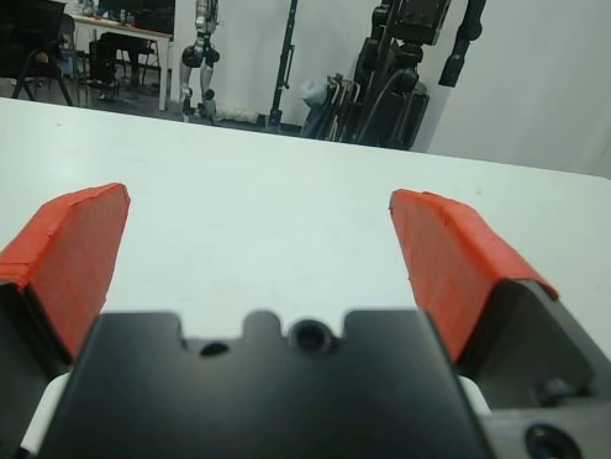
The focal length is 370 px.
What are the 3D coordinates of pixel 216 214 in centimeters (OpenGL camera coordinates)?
(-8.2, 1.4, -33.8)

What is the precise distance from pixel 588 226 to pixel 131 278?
0.646 meters

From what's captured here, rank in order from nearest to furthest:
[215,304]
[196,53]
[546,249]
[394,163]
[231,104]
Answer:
[215,304], [546,249], [394,163], [196,53], [231,104]

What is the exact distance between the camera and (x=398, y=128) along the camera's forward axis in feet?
8.147

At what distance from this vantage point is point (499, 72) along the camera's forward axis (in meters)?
2.910

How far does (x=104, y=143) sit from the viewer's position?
42.9 centimetres

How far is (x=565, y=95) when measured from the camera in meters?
3.042

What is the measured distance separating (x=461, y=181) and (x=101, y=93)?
366.3 cm

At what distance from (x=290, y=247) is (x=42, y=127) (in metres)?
0.360

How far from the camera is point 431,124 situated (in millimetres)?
2956

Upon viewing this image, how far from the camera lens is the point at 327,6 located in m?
3.203

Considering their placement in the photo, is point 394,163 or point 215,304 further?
point 394,163

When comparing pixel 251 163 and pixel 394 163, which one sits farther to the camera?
pixel 394 163

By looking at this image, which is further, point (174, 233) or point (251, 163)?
point (251, 163)

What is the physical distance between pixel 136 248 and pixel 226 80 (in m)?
3.431

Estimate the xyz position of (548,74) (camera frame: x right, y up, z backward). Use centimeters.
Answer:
(178.8, 114.7, -295.9)

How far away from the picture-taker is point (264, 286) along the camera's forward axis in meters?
0.257

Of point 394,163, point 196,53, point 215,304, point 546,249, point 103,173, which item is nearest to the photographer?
point 215,304

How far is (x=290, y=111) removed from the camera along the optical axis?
11.670 feet

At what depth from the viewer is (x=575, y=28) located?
2833mm

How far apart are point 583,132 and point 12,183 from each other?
12.651 ft

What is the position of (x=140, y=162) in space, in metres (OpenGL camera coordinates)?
(-0.187, 0.076, -0.403)

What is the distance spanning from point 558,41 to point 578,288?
10.600 ft
